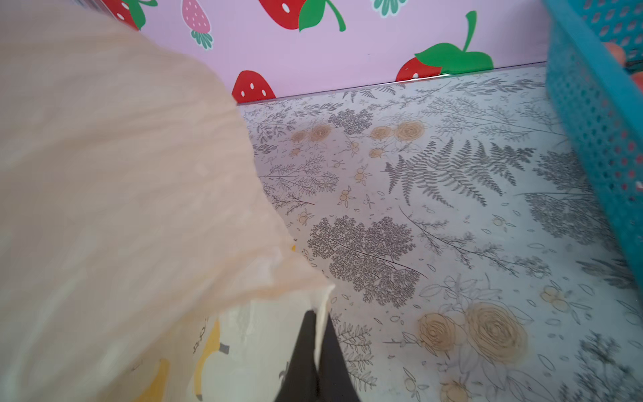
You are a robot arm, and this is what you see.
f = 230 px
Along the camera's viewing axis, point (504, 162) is 25.0 centimetres out.
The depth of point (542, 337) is 16.6 centimetres.
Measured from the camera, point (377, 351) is 19.5 centimetres away.
